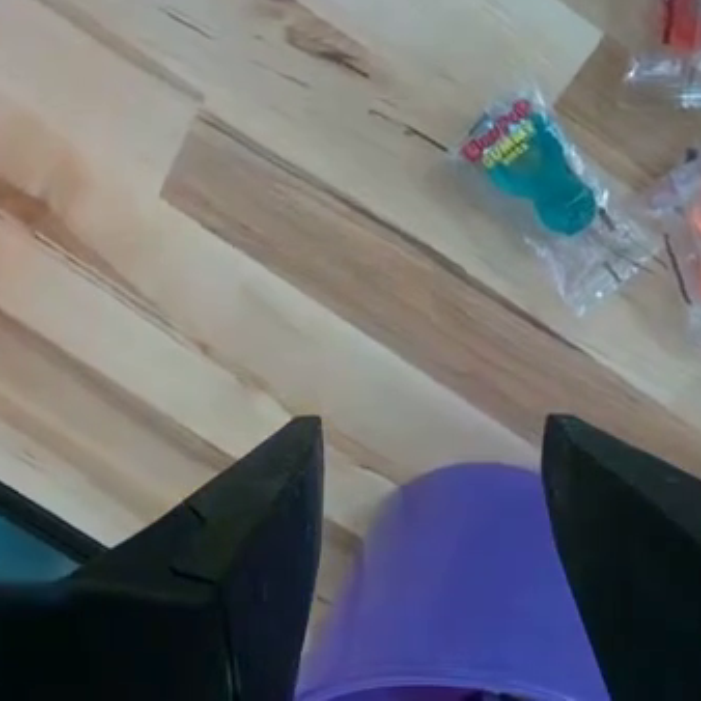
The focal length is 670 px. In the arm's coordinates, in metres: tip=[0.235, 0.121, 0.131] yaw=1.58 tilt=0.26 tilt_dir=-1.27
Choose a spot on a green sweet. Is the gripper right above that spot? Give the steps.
Green sweet: pixel (546, 183)
Spot straight below the gripper: (511, 215)
Offset right in the image ≈ 0.011 m
Offset up in the image ≈ 0.014 m
Image right, in the arm's axes = (cos(yaw), sin(yaw)) = (cos(1.58), sin(1.58)) = (-0.009, 1.000)
Image up, in the arm's axes = (-sin(yaw), cos(yaw)) = (-1.000, -0.009)
Move = offset right × image right + offset up × image up = 0.011 × (-0.009, 1.000) + 0.014 × (-1.000, -0.009) = (-0.014, 0.011) m
Target = tip + move = (0.235, 0.121) + (-0.014, 0.011) = (0.221, 0.132) m
Length of the move = √((-0.014)² + 0.011²) = 0.018 m
Lined up (within 0.02 m)? 0.018 < 0.02, so yes
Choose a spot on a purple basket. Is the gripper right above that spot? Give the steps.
Purple basket: pixel (461, 575)
Spot straight below the gripper: (511, 215)
Offset right in the image ≈ -0.003 m
Offset up in the image ≈ -0.098 m
Image right, in the arm's axes = (cos(yaw), sin(yaw)) = (cos(1.58), sin(1.58)) = (-0.009, 1.000)
Image up, in the arm's axes = (-sin(yaw), cos(yaw)) = (-1.000, -0.009)
Move = offset right × image right + offset up × image up = -0.003 × (-0.009, 1.000) + (-0.098) × (-1.000, -0.009) = (0.098, -0.002) m
Target = tip + move = (0.235, 0.121) + (0.098, -0.002) = (0.333, 0.119) m
Length of the move = √(0.098² + (-0.002)²) = 0.098 m
Lined up (within 0.02 m)? 0.098 ≥ 0.02, so no
